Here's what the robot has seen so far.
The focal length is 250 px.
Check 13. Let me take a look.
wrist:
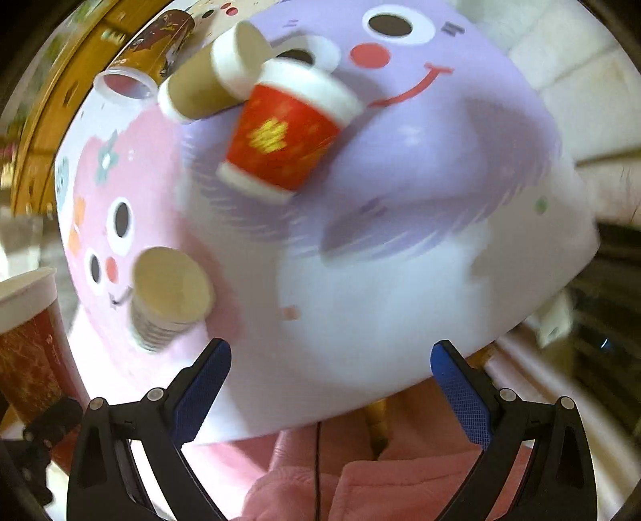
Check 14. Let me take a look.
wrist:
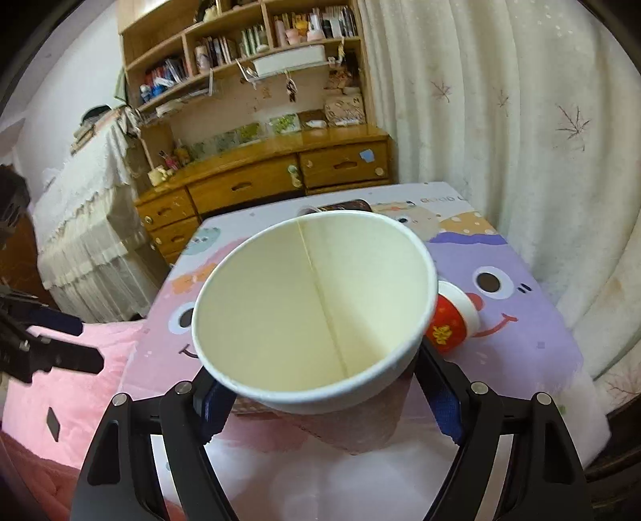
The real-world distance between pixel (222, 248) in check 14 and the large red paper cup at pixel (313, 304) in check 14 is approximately 435 mm.
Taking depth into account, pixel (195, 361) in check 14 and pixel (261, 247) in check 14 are 281 mm apart.
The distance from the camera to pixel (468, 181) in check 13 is 134 mm.
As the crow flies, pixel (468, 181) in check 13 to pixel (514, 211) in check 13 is 44 mm.
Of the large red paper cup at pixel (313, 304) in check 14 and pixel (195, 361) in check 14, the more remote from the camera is pixel (195, 361) in check 14.
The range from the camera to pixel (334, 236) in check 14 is 117 mm.
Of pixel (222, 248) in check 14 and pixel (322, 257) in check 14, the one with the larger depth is pixel (222, 248) in check 14.
